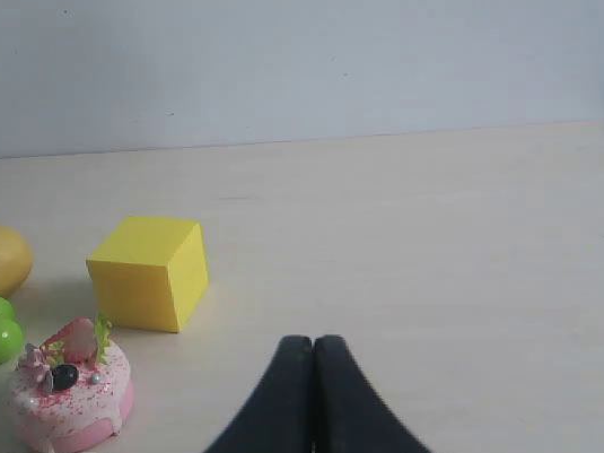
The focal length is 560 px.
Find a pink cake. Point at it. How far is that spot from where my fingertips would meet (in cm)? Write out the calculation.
Where the fingertips would meet: pixel (314, 378), depth ~ 12.0 cm
Pink cake: pixel (71, 398), depth ~ 29.9 cm
Forward = object depth - fingertip depth = 29.9 - 12.0 = 17.9 cm
Right of the fingertips ~ -12.7 cm
Down from the fingertips ~ 6.0 cm
Straight-line distance = sqrt(forward**2 + right**2 + down**2) = sqrt(17.9**2 + (-12.7)**2 + 6.0**2) = 22.8 cm
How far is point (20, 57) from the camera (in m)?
0.61
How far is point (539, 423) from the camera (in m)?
0.32
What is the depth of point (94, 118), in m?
0.66
